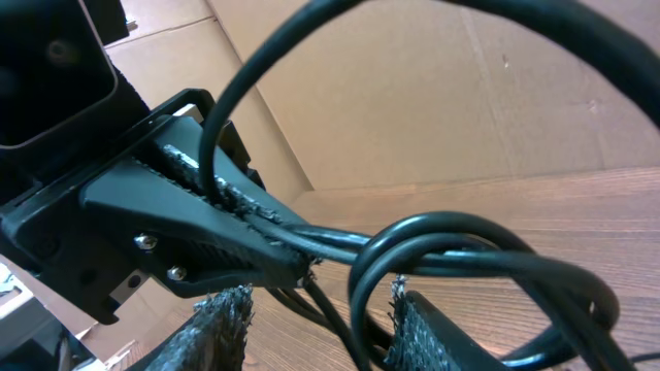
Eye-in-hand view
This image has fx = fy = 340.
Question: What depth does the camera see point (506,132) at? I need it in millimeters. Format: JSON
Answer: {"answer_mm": 630}

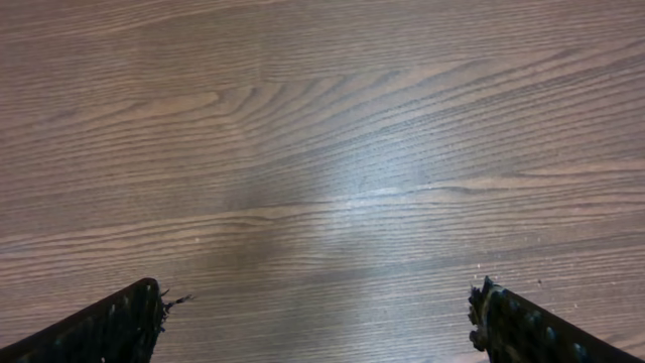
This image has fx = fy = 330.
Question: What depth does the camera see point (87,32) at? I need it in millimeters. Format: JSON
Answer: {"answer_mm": 339}

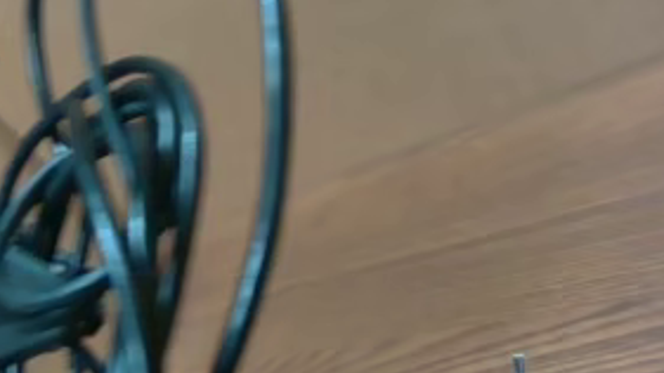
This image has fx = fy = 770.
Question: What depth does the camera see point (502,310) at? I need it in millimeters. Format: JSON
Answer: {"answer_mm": 555}

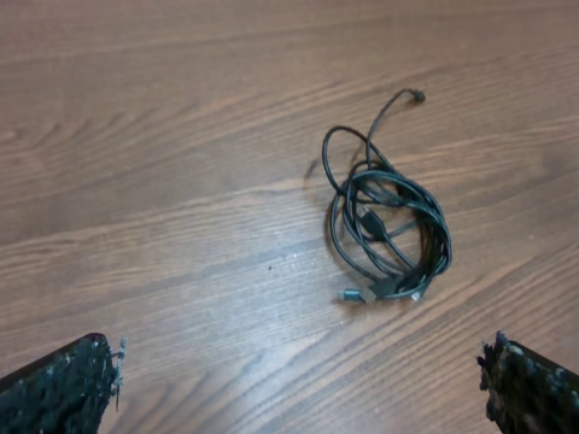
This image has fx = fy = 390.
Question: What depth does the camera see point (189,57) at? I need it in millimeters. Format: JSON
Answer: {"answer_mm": 473}

